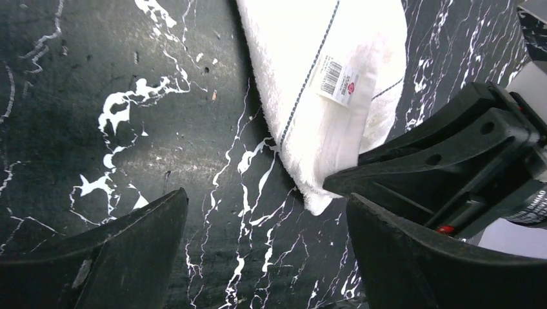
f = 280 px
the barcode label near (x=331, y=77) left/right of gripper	right
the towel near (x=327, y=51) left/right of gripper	right
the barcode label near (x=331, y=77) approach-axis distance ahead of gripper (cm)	9.6
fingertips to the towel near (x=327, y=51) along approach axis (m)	0.106
